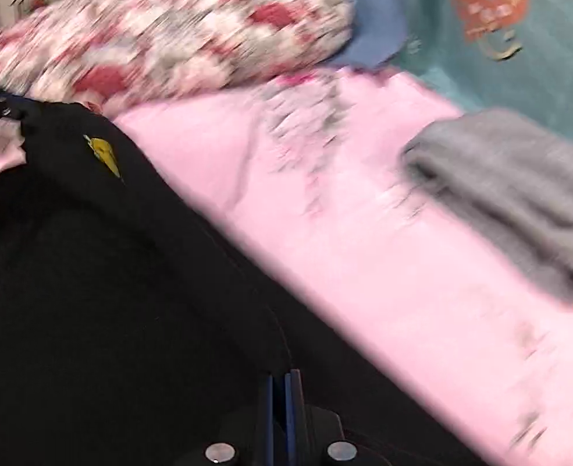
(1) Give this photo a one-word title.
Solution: Fabrics
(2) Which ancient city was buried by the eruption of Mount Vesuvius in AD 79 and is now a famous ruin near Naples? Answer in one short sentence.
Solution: The city was Pompeii.
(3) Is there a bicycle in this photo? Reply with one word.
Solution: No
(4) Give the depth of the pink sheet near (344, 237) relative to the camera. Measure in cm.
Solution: 31
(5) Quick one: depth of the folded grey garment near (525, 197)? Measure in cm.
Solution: 28
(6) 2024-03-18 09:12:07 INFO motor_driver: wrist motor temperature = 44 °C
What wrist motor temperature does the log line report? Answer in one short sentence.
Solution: The log line reports a wrist motor temperature of 44 °C.
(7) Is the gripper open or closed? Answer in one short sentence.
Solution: The gripper looks closed or very nearly closed.
